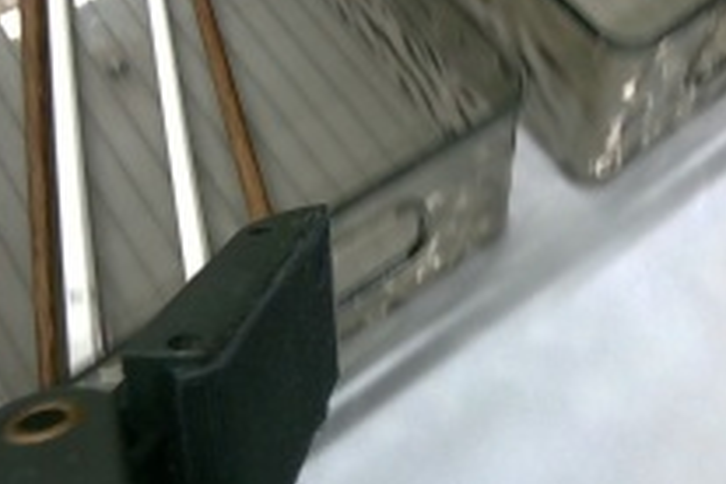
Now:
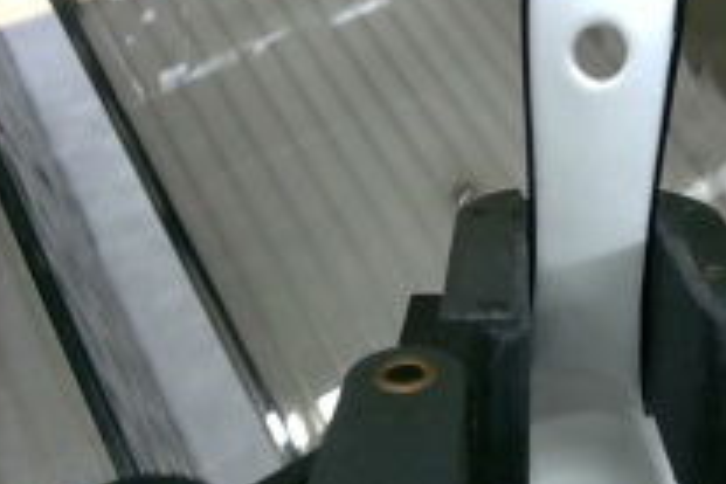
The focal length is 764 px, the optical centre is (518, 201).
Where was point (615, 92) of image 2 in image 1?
out of view
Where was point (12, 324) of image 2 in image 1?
out of view
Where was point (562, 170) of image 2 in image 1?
out of view
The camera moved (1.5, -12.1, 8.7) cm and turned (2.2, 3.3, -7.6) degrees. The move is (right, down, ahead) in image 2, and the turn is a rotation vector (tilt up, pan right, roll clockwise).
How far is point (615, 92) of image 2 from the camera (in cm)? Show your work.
Same point in image 1: out of view, so can't triangulate
Estimated depth ≈ 8.7 cm
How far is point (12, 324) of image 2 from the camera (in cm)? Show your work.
Same point in image 1: out of view, so can't triangulate
Estimated depth ≈ 19.4 cm
